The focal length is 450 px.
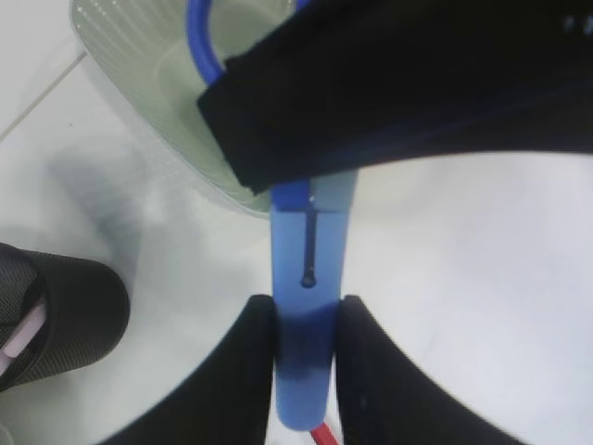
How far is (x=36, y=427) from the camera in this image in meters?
0.331

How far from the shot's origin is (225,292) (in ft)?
1.122

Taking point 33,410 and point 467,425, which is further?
point 33,410

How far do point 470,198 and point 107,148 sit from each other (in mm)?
287

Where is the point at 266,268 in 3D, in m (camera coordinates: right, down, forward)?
(-0.023, 0.046, 0.344)

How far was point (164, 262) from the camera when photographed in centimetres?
34.9

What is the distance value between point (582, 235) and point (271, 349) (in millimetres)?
314

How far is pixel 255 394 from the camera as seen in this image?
3.20 inches

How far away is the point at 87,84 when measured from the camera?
1.255 feet

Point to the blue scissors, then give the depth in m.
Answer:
(306, 306), 0.108 m

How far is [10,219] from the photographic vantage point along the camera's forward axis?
1.190 feet

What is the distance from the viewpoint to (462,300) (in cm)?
33.1

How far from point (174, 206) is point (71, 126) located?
0.111 metres

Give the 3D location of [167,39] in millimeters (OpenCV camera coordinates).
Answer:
(-105, -137, 372)

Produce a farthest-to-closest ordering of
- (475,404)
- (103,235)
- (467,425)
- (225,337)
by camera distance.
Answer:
1. (103,235)
2. (475,404)
3. (225,337)
4. (467,425)

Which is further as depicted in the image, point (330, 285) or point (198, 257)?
point (198, 257)

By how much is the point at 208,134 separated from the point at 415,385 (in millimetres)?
311

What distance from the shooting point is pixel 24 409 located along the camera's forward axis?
334 mm
